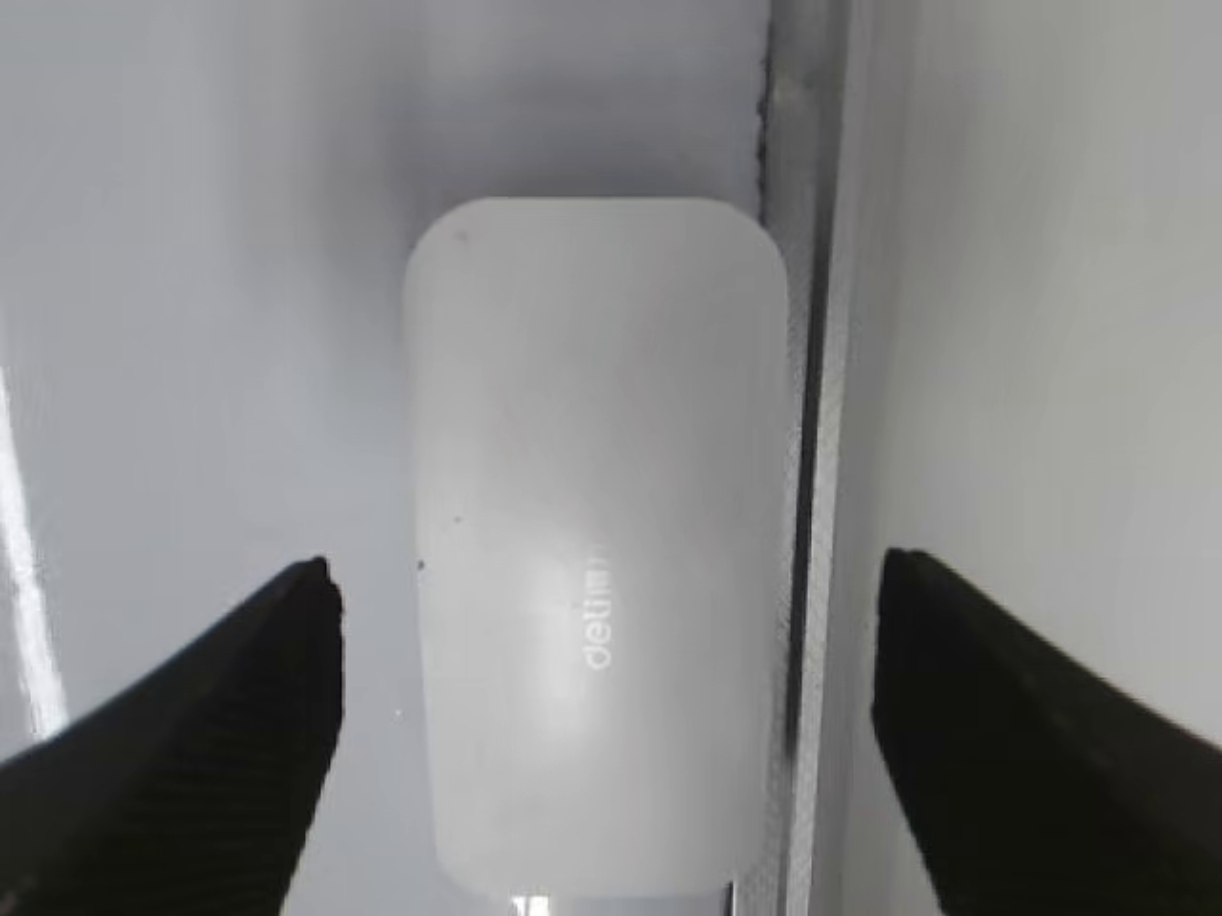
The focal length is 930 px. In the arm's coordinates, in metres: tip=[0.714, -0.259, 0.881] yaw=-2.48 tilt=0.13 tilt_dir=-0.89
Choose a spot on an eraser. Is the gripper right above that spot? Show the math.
Eraser: at (596, 535)
Spot straight below the gripper: (602, 501)
Offset right in the picture ≈ -0.001 m
Offset up in the picture ≈ -0.007 m
Picture right, in the arm's axes = (cos(yaw), sin(yaw)) = (cos(-2.48), sin(-2.48)) = (-0.789, -0.614)
Picture up, in the arm's axes = (-sin(yaw), cos(yaw)) = (0.614, -0.789)
Move = offset right × picture right + offset up × picture up = -0.001 × (-0.789, -0.614) + (-0.007) × (0.614, -0.789) = (-0.004, 0.006) m
New position = tip + move = (0.714, -0.259) + (-0.004, 0.006) = (0.710, -0.253) m
Length of the move = √((-0.004)² + 0.006²) = 0.007 m
Lined up (within 0.02 m)? 0.007 < 0.02, so yes
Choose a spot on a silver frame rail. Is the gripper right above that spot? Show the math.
Silver frame rail: at (812, 380)
Spot straight below the gripper: (602, 501)
Offset right in the picture ≈ 0.043 m
Offset up in the picture ≈ 0.012 m
Picture right, in the arm's axes = (cos(yaw), sin(yaw)) = (cos(-2.48), sin(-2.48)) = (-0.789, -0.614)
Picture up, in the arm's axes = (-sin(yaw), cos(yaw)) = (0.614, -0.789)
Move = offset right × picture right + offset up × picture up = 0.043 × (-0.789, -0.614) + 0.012 × (0.614, -0.789) = (-0.027, -0.036) m
New position = tip + move = (0.714, -0.259) + (-0.027, -0.036) = (0.687, -0.295) m
Length of the move = √((-0.027)² + (-0.036)²) = 0.045 m
Lined up (within 0.02 m)? 0.045 ≥ 0.02, so no
